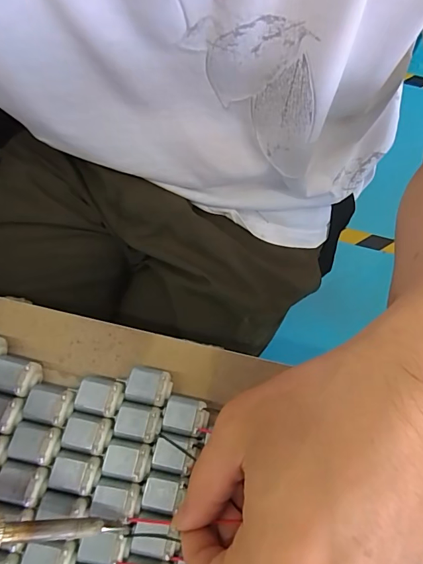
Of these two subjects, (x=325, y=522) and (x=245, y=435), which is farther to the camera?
(x=245, y=435)

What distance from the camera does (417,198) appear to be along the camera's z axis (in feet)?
0.869

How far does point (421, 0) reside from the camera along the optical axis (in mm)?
199

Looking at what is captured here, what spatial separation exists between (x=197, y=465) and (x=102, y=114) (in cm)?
25.7

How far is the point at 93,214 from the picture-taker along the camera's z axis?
1.245ft

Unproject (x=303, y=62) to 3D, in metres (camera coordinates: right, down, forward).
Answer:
(0.056, -0.131, 0.234)

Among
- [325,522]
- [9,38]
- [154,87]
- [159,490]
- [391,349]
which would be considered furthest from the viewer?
[154,87]

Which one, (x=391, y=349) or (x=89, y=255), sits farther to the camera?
(x=89, y=255)

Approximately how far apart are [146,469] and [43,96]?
25.9 cm

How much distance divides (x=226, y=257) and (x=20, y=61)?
0.208 m

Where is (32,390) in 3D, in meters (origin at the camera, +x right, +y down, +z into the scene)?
(-0.095, 0.059, 0.223)

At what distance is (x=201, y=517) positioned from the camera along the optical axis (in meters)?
0.175

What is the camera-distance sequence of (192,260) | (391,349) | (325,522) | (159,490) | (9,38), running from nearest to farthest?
1. (325,522)
2. (391,349)
3. (159,490)
4. (9,38)
5. (192,260)

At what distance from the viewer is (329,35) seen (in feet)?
0.692

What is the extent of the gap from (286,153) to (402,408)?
21.5 cm

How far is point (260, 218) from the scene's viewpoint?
391 millimetres

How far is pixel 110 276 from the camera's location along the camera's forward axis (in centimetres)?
39.3

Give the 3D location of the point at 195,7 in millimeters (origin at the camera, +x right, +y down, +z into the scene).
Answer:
(-8, -158, 232)

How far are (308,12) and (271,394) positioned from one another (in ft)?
0.658

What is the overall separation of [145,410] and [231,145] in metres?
0.213

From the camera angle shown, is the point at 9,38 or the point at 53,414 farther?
the point at 9,38

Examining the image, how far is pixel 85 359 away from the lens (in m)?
0.242

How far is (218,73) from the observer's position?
0.894 feet
